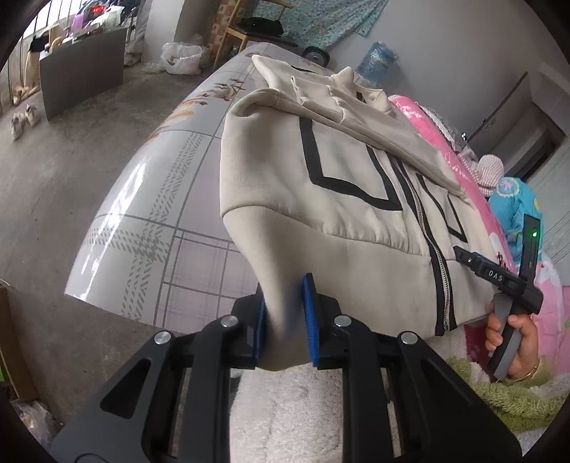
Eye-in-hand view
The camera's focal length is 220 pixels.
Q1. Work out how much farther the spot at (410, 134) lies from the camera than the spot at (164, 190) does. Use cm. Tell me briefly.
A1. Roughly 27.6 centimeters.

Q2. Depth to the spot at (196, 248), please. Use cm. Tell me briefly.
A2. Roughly 12.6 centimeters from the viewpoint.

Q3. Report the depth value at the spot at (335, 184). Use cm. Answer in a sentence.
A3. It's roughly 20.4 centimeters from the lens.

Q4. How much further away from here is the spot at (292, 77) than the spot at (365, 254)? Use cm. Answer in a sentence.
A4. That's about 14.3 centimeters.

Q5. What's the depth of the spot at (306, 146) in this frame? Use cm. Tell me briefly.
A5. About 22.3 centimeters from the camera.

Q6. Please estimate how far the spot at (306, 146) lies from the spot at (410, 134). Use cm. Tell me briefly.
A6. Estimated: 34.9 centimeters.

